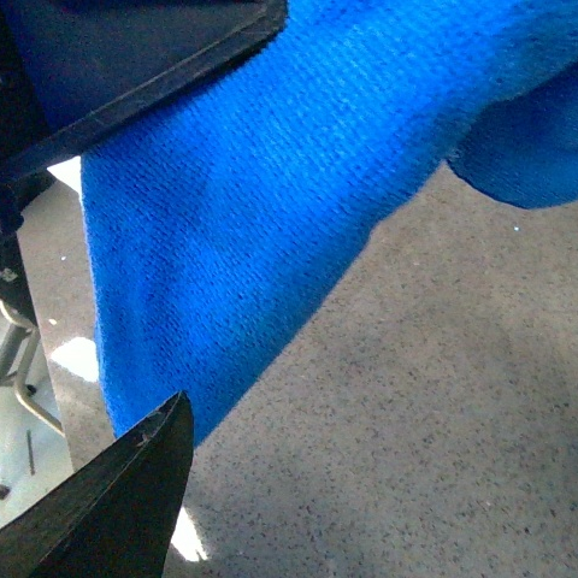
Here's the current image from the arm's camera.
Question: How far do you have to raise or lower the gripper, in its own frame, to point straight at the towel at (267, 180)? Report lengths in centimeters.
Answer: Up by 3.5 centimeters

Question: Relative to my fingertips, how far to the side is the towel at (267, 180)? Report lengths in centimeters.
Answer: Left by 2.6 centimeters

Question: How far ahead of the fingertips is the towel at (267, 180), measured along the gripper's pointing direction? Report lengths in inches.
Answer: Approx. 1.6 inches

